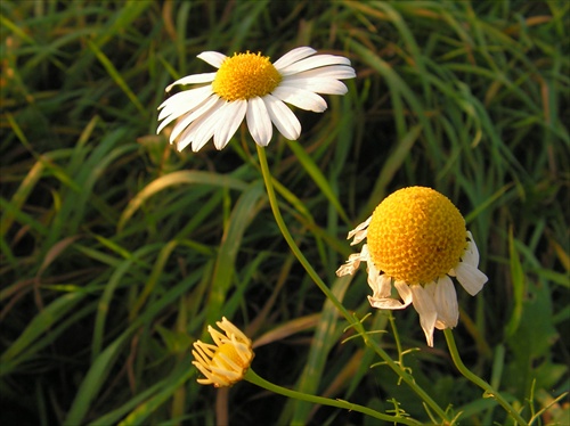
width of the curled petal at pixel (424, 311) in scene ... 0.3 cm
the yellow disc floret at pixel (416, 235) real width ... 1.7 cm
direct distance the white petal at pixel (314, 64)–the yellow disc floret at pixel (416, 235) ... 4.6 cm
